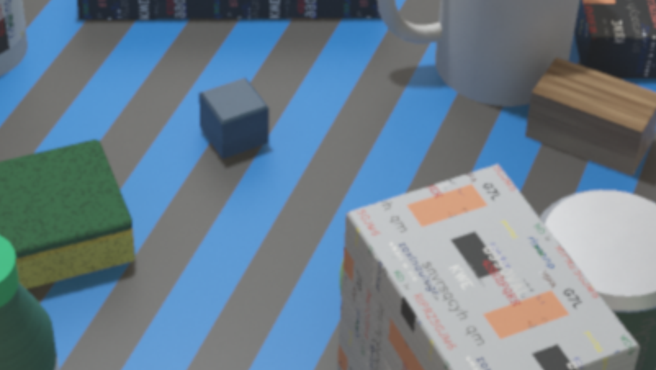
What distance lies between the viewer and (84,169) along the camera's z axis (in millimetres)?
793

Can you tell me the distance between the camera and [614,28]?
88.2 centimetres

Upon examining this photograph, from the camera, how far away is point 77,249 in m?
0.767

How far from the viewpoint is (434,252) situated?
0.579 m

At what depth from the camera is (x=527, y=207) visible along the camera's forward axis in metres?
0.597

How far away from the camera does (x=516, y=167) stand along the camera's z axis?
84.6 centimetres

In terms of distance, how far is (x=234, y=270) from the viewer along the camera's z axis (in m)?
0.788

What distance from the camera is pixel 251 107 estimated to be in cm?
83.2

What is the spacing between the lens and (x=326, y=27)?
924mm
